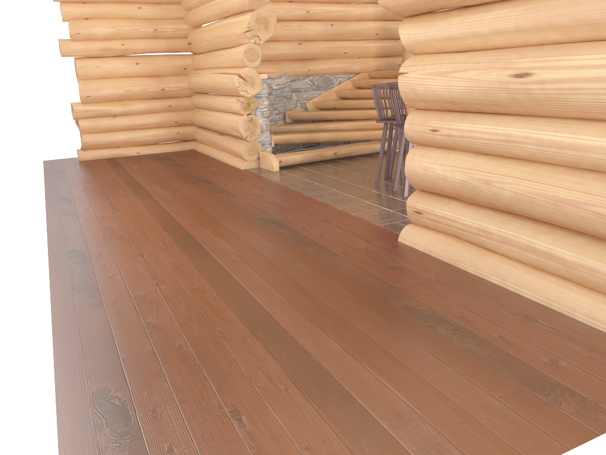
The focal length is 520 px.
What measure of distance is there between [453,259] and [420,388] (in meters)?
1.78

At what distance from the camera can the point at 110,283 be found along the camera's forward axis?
4.16m

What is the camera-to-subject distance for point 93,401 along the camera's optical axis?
2.64 m

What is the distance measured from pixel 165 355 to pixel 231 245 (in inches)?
77.8

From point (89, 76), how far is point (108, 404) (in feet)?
29.8

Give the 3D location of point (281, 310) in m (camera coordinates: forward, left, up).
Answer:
(3.55, 0.15, -0.56)

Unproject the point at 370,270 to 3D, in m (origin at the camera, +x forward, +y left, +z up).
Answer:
(4.17, -0.54, -0.34)

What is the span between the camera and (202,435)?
2359 millimetres

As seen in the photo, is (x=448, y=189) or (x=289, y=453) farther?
(x=448, y=189)

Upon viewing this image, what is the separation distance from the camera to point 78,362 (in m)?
3.02

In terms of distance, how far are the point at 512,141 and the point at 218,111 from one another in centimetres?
713

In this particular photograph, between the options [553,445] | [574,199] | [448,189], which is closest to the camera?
[553,445]

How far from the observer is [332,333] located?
3.21m

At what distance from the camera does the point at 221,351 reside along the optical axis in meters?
3.07

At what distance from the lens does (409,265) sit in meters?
4.23

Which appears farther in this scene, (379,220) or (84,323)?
(379,220)

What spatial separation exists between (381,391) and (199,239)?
2.99 meters

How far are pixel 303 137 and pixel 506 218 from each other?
5796mm

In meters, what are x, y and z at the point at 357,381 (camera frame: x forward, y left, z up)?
(2.71, -0.28, -0.79)

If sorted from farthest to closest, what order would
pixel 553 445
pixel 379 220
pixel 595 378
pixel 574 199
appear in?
pixel 379 220 > pixel 574 199 > pixel 595 378 > pixel 553 445

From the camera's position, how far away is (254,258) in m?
4.58

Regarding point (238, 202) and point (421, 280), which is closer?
point (421, 280)

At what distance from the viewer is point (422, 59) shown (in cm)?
434
